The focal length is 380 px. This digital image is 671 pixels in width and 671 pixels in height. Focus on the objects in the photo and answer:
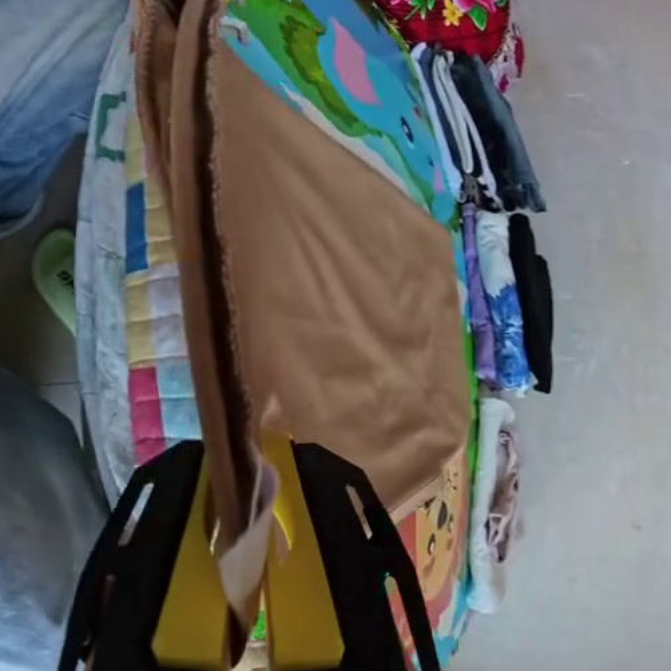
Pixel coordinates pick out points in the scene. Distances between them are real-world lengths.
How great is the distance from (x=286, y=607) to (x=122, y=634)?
1.22 inches

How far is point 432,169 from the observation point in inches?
30.19

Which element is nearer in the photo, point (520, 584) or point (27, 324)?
point (27, 324)

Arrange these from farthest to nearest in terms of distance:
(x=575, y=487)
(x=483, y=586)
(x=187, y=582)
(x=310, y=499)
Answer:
(x=575, y=487)
(x=483, y=586)
(x=310, y=499)
(x=187, y=582)

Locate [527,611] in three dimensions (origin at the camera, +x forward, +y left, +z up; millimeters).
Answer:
(1016, -738, -884)

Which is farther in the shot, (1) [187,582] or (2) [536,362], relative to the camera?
(2) [536,362]

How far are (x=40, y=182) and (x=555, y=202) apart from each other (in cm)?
130.7

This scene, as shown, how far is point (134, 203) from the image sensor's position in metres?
0.279

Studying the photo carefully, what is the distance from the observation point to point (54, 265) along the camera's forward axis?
25.58 inches

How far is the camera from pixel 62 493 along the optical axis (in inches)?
10.56

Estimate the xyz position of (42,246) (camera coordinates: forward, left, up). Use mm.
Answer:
(638, 589, 226)

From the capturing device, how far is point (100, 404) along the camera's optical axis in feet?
0.979

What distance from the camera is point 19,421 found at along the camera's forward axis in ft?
0.891

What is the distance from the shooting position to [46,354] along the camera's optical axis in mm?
629

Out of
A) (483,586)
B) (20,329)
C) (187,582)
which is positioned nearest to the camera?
(187,582)

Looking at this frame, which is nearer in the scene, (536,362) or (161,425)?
(161,425)

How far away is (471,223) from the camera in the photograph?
87.2 centimetres

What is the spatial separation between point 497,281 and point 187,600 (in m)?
0.868

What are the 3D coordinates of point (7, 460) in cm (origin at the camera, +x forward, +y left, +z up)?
(23.2, 28.4, -9.4)

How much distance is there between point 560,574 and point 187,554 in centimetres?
140.4

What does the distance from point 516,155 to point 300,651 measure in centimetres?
99.5

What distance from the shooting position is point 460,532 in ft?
2.256
